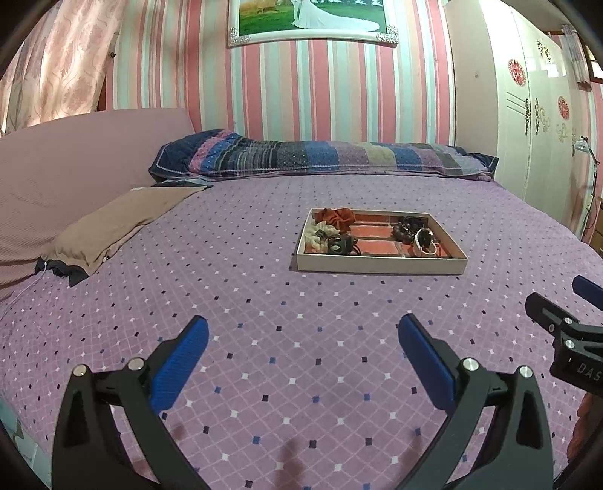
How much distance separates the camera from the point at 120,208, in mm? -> 682 mm
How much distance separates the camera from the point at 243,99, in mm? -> 1524 mm
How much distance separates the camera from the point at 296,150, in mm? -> 1189 mm
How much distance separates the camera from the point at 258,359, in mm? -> 248 mm
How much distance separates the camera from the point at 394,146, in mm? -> 1211 mm
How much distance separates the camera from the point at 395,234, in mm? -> 505 mm
